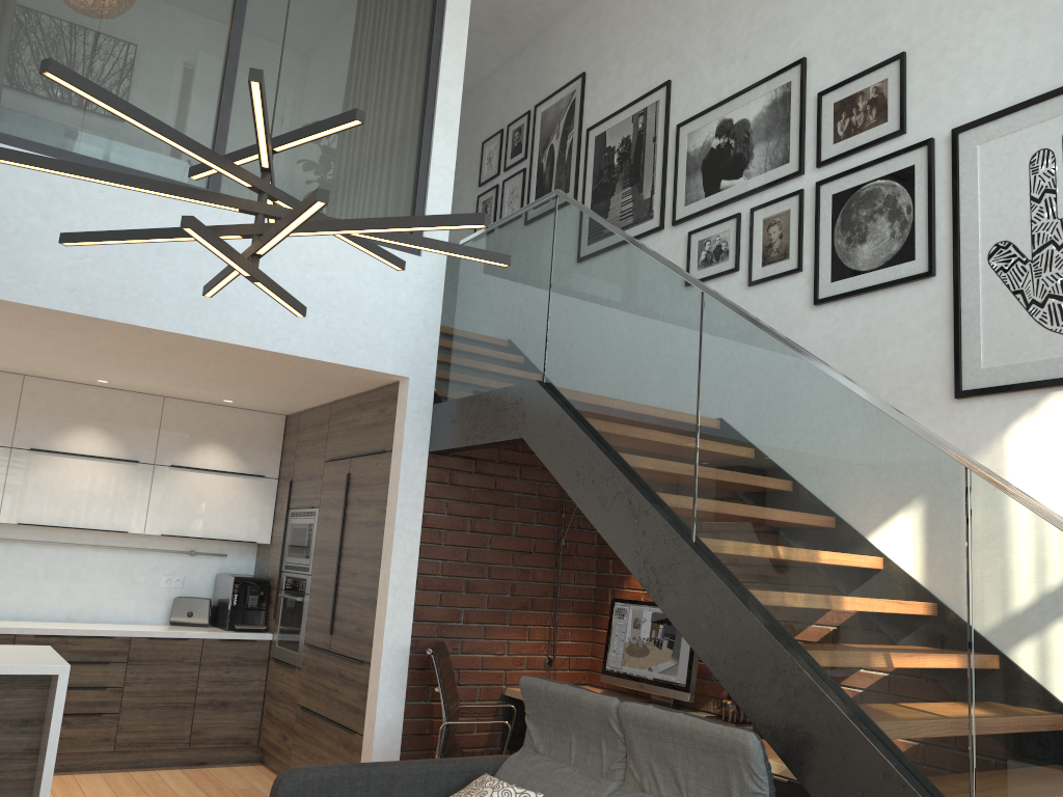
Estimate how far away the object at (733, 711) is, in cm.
436.5
